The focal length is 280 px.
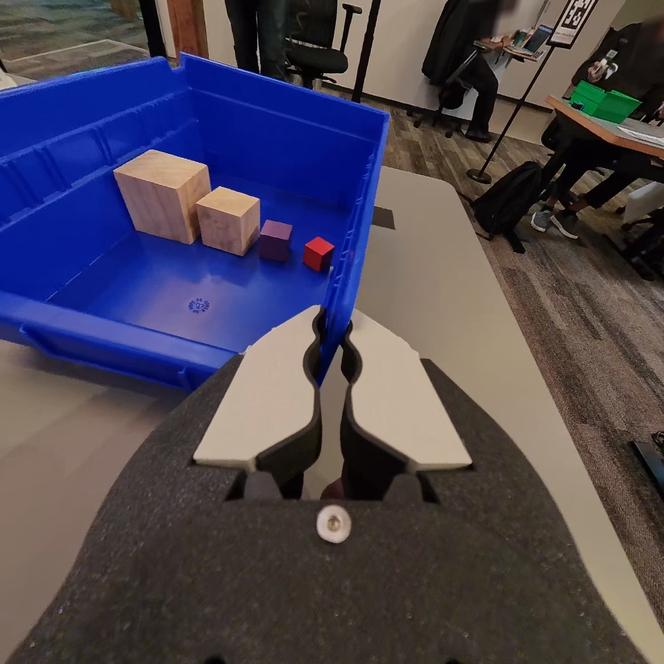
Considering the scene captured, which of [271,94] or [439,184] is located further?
[439,184]

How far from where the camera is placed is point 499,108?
12.012ft

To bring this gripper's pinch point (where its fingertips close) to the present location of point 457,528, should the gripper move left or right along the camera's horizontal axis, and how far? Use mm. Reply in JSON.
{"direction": "right", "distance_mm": 21}

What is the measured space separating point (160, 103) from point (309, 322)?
285mm

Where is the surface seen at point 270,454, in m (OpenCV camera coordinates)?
(-0.014, 0.028, 0.064)

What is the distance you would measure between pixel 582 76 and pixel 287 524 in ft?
9.43

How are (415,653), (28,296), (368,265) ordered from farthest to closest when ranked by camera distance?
(368,265) > (28,296) > (415,653)

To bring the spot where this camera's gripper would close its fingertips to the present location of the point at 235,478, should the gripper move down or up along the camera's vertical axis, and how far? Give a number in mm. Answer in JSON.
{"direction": "down", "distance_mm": 42}

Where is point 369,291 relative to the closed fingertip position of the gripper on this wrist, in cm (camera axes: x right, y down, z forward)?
(3.5, -2.8, 12.3)

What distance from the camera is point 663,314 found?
176.1 centimetres

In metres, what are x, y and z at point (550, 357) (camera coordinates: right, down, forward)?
(1.028, 0.120, 1.314)

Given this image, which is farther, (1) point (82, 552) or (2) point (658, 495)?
(2) point (658, 495)

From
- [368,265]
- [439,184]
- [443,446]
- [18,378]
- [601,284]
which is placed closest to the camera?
[443,446]

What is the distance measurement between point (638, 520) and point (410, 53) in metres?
4.48

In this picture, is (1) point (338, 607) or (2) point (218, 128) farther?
(2) point (218, 128)

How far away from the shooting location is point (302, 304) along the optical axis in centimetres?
23.4

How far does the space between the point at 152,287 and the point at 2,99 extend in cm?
12.1

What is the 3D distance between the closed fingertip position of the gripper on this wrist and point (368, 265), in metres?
0.16

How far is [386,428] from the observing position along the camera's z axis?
71 millimetres

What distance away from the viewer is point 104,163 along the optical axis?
21.5 centimetres

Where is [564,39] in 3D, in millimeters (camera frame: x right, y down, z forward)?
(1608, -2027, 1929)

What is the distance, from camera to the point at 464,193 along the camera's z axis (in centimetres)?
236.2

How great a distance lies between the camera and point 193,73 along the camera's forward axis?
0.884ft

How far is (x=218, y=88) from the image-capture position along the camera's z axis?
10.85 inches

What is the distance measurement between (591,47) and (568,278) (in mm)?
3814

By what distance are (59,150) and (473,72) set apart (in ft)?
13.48

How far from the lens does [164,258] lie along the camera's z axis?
0.24 metres
